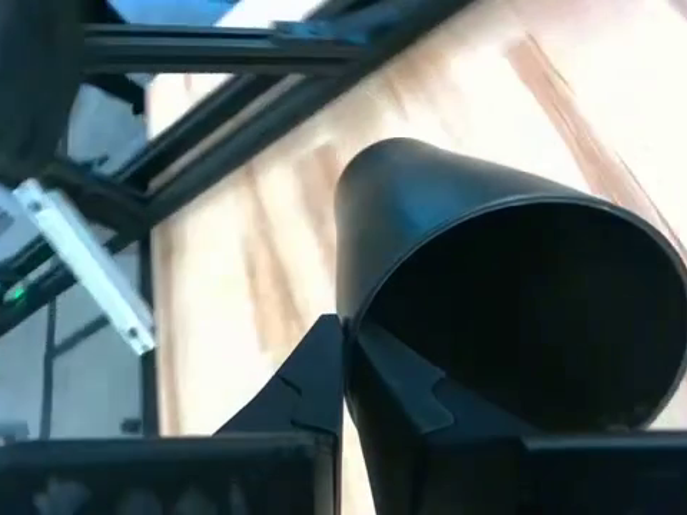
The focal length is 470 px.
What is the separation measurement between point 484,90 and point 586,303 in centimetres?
16.8

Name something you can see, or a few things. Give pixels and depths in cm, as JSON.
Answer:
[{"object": "dark grey mug", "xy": [514, 299], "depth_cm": 14.3}]

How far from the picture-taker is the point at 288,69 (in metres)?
0.296

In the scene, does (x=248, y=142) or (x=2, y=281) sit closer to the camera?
(x=248, y=142)

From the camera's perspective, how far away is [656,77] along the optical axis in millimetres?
216

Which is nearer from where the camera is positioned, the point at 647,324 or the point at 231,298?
the point at 647,324

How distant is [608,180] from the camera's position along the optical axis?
0.213 metres

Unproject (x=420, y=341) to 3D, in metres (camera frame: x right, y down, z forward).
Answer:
(0.024, 0.027, 0.150)

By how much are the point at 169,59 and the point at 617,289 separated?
0.253 meters

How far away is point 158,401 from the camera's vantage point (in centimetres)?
32.5

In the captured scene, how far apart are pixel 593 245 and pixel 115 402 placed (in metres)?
0.354

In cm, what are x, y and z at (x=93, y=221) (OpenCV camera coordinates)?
(-19.8, -2.9, 35.5)

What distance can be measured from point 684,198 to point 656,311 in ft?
0.351

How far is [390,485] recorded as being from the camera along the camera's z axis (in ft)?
0.251

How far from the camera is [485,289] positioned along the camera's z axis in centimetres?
14.6

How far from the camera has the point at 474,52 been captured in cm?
27.3

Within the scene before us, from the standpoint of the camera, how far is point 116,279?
1.123ft

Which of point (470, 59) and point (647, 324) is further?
point (470, 59)
